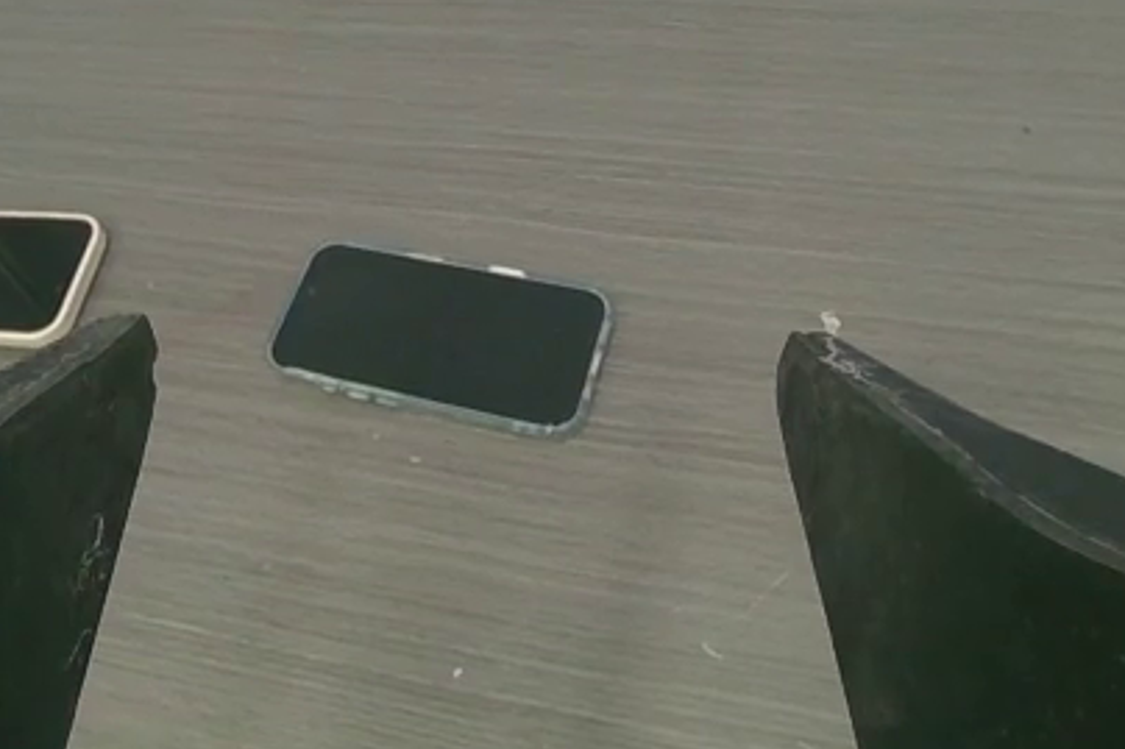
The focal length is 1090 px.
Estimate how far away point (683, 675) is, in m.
0.40
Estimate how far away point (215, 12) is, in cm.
66.4
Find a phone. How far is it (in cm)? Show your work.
Pixel: (394, 327)
Endpoints: (291, 303), (596, 367)
Size in the image = √((596 - 291)² + (367 - 303)²) = 312 px
True size ≈ 14.9 cm
Distance from the camera = focal length · true size / size in the image = 1090 · 14.9 / 312 = 52.1 cm
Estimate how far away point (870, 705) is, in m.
0.12
